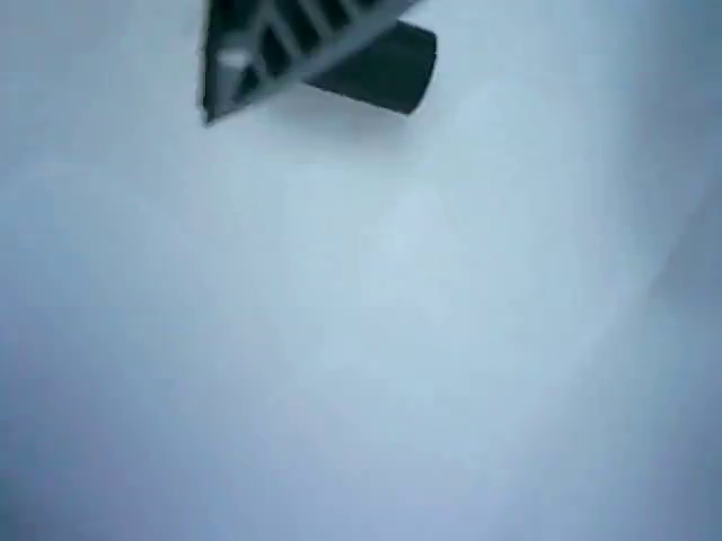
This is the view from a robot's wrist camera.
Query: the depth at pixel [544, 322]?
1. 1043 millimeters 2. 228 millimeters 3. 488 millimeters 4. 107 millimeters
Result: 2. 228 millimeters
